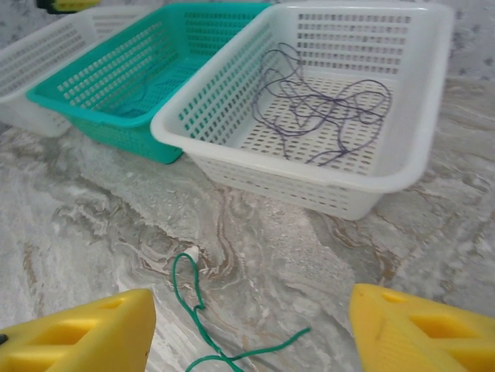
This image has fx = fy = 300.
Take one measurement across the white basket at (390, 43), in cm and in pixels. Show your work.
Real size ≈ 26.3 cm
Opposite edges: (198, 72), (435, 120)
Apparent size = sqrt((435 - 198)^2 + (120 - 72)^2) = 242 px
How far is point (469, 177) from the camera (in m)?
0.333
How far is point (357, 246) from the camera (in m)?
0.302
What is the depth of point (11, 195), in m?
0.453
